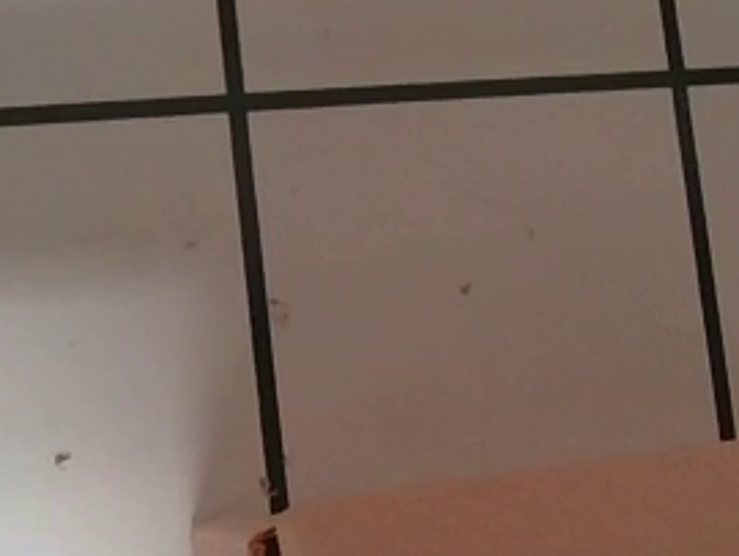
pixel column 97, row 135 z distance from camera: 219 millimeters
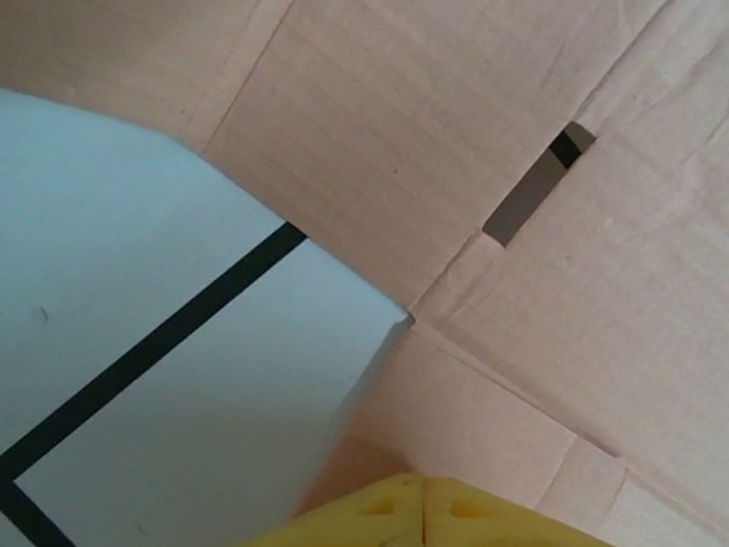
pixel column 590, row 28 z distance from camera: 97 millimeters
